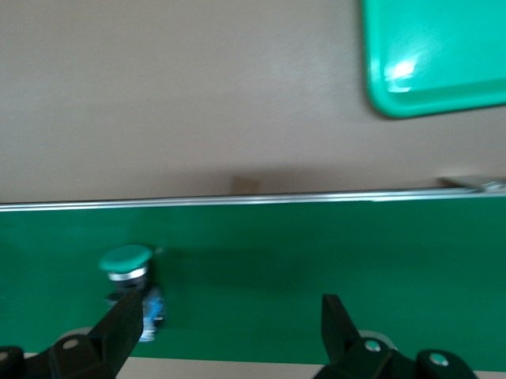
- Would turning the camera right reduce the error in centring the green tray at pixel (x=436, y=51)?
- yes
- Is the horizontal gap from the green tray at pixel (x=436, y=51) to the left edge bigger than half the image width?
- yes
